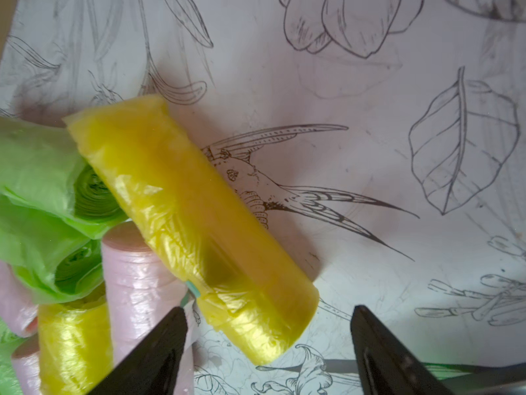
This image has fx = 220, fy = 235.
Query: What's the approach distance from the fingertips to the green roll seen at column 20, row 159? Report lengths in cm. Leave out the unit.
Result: 6.5
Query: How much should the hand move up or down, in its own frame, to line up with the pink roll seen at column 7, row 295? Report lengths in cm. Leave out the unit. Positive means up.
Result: -7.3
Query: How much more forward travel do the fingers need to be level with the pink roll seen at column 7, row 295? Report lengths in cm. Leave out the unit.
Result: 7.2
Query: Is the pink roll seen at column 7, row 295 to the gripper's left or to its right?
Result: left
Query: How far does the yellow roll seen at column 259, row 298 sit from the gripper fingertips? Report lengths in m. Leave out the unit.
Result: 0.011
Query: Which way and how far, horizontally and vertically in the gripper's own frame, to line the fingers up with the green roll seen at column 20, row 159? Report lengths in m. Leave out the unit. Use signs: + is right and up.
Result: (-0.152, 0.045)
